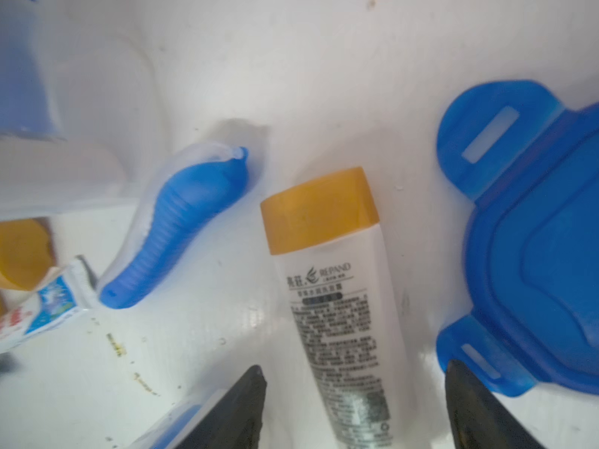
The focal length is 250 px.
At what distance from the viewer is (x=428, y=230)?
86mm

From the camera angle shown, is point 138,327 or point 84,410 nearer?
point 138,327

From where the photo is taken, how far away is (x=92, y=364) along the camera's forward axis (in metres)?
0.18

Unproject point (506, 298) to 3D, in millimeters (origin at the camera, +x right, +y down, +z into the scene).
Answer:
(69, 23, 73)

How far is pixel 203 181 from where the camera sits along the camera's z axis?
4.09 inches

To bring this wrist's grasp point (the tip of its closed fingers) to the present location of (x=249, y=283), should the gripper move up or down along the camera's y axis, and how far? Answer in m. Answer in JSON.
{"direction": "up", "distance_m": 0.028}

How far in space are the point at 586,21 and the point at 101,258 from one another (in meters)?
0.23

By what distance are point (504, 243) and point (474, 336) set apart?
3.3cm

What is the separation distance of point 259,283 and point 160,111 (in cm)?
8.5

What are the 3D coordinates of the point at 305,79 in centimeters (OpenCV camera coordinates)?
(0.3, -5.1, 9.8)

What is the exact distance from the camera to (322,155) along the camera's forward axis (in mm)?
99

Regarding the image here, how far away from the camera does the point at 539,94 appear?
0.07m

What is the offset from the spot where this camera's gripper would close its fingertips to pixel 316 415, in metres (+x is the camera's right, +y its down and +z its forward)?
(-0.008, 0.032, 0.026)

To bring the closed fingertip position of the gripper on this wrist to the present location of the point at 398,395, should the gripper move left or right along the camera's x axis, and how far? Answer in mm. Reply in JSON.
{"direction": "right", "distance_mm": 18}

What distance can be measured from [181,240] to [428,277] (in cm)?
10.4

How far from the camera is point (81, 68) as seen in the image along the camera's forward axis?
14.1 centimetres

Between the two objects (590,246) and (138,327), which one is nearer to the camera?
(590,246)

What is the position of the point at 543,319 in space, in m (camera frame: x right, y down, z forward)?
(0.079, 0.029, 0.069)

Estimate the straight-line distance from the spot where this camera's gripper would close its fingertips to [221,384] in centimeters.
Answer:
7.9

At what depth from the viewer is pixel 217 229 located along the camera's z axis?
125mm

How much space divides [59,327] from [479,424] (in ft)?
0.77

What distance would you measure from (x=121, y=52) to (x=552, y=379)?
213mm

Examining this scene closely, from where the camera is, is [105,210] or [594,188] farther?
[105,210]

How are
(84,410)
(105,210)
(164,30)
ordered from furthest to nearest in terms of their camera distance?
(84,410) > (105,210) > (164,30)

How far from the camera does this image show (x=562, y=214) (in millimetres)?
64

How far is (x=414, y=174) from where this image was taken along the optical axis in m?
0.09

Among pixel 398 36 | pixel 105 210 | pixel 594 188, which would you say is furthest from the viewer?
pixel 105 210
